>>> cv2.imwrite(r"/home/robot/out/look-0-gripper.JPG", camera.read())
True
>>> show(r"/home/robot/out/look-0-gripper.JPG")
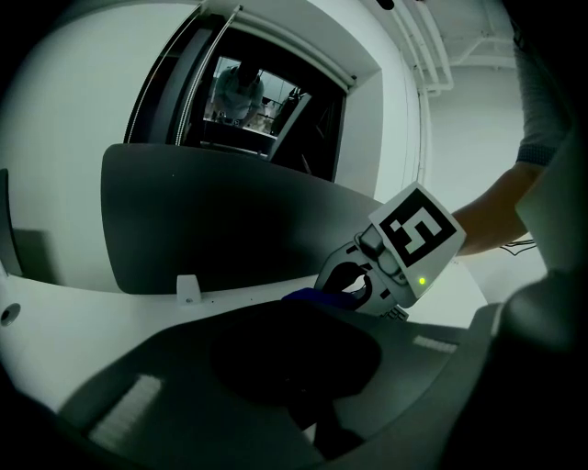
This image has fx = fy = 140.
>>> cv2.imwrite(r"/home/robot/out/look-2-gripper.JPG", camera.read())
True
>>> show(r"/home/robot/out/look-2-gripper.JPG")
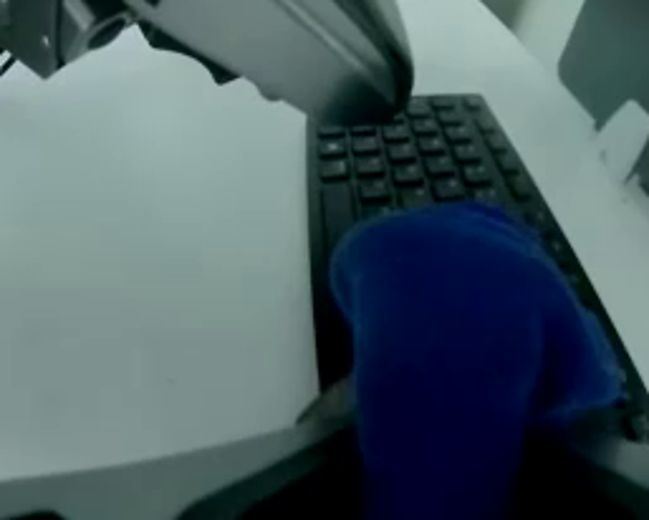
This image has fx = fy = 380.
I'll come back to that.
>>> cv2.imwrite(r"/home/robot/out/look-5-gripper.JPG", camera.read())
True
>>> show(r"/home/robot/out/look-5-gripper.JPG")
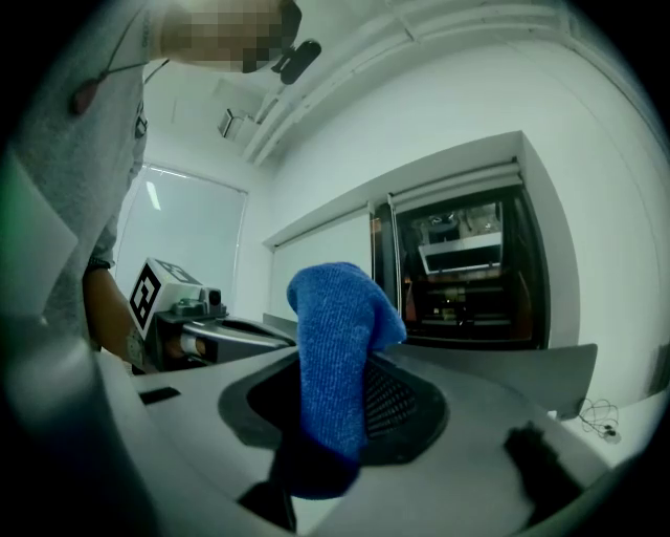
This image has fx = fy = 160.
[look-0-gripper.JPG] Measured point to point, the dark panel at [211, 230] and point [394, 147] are 89.6 centimeters apart.
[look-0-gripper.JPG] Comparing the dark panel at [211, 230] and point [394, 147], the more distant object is point [394, 147].
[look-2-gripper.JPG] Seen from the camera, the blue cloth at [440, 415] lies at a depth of 7.5 centimeters.
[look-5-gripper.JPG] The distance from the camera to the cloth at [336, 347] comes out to 7.4 centimeters.
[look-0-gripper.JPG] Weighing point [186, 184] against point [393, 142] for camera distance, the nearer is point [186, 184].
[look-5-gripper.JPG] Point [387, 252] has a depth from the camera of 87.1 centimeters.
